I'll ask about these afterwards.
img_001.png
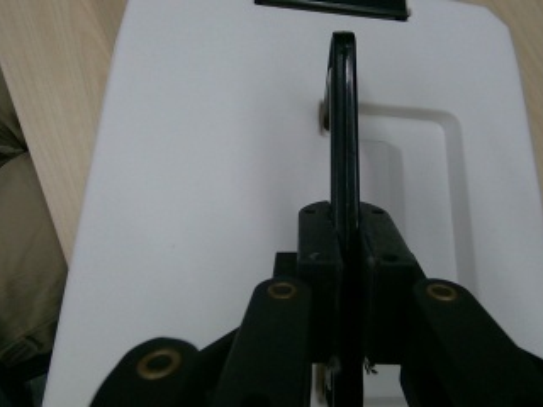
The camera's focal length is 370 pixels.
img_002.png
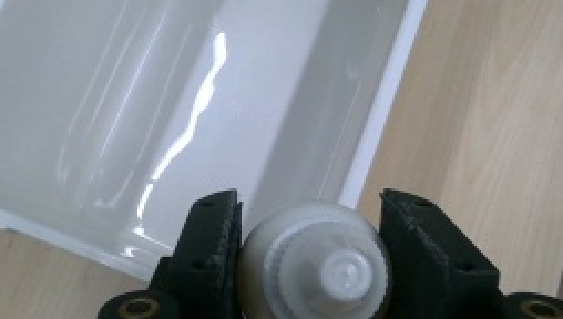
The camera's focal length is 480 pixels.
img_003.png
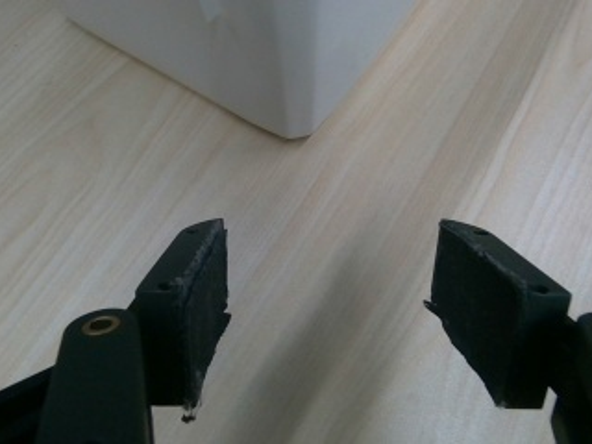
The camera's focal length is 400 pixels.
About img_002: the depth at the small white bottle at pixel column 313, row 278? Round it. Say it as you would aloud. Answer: Three inches
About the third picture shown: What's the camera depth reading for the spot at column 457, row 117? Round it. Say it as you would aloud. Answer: Seven inches
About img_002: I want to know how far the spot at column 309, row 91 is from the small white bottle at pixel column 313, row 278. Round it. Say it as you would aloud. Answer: Eleven inches
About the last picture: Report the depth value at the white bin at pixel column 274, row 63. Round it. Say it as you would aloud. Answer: Five inches
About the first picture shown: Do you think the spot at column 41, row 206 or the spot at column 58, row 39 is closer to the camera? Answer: The spot at column 58, row 39
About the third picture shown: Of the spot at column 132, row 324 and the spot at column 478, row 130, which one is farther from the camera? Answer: The spot at column 478, row 130
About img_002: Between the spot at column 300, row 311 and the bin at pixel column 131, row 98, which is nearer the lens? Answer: The spot at column 300, row 311
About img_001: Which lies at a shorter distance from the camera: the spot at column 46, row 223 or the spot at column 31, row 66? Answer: The spot at column 31, row 66
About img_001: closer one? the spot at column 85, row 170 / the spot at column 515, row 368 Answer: The spot at column 515, row 368
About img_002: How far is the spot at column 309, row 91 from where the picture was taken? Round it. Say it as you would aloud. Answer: Thirteen inches
